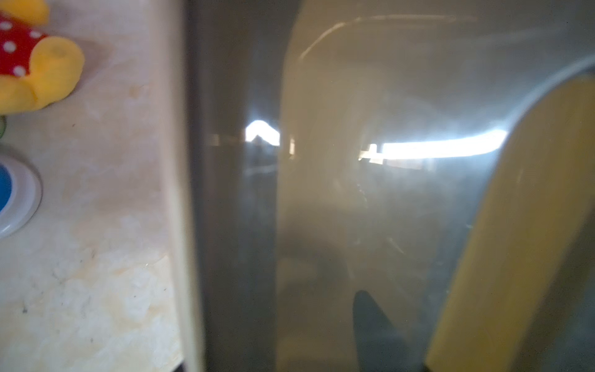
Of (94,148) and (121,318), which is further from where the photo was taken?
(94,148)

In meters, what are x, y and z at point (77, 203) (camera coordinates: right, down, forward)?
(-0.256, 0.021, 0.238)

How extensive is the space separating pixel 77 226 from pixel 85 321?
95mm

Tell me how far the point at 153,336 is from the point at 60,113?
0.272m

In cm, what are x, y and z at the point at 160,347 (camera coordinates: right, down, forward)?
(-15.8, 17.4, 23.6)

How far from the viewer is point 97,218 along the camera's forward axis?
242mm

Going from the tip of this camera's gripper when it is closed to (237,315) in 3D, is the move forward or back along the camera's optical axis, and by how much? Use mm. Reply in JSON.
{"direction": "back", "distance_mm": 18}

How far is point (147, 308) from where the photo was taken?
0.788ft

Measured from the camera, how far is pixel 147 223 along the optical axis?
26.0cm

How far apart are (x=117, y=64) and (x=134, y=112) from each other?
0.072 meters

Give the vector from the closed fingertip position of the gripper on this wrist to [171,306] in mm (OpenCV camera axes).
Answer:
(-154, 86, 153)

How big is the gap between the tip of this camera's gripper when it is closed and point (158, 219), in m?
0.247

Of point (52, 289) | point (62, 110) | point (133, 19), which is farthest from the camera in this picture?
point (133, 19)

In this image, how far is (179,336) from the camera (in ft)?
0.805

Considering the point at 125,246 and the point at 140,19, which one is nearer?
the point at 125,246

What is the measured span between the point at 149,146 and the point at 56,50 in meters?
0.115

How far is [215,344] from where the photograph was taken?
0.064 metres

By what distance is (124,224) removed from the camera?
250mm

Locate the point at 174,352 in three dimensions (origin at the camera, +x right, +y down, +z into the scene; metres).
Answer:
(-0.145, 0.181, 0.240)

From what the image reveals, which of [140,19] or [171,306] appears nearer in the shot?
[171,306]

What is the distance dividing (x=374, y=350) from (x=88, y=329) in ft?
0.989

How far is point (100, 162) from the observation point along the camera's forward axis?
25.6cm

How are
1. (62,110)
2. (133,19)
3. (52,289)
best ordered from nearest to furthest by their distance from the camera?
1. (52,289)
2. (62,110)
3. (133,19)

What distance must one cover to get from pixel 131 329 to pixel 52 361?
0.207 feet

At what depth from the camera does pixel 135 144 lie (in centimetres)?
27.5

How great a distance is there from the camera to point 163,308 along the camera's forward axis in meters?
0.246

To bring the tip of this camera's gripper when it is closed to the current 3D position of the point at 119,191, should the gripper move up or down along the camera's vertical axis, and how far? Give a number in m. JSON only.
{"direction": "up", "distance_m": 0.042}
